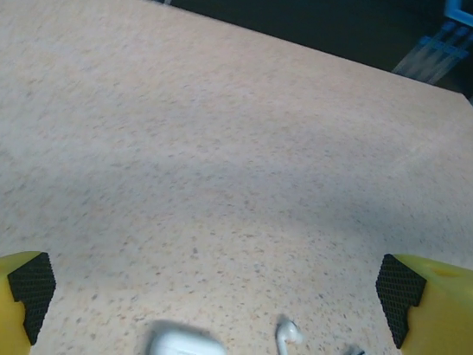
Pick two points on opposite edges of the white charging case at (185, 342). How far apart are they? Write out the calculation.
Physical size ≈ 5.0 cm
Edges: (152, 342), (217, 342)
Size in pixels = 217 − 152 = 65 px
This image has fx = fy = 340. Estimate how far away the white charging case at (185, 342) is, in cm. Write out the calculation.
Depth = focal length × physical size / size in pixels = 340 × 5.0 / 65 = 26.2 cm
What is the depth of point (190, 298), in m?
0.29
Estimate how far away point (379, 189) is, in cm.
46.8
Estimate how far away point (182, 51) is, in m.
0.49
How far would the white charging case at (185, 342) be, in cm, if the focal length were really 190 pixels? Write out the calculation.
Depth = focal length × physical size / size in pixels = 190 × 5.0 / 65 = 14.6 cm
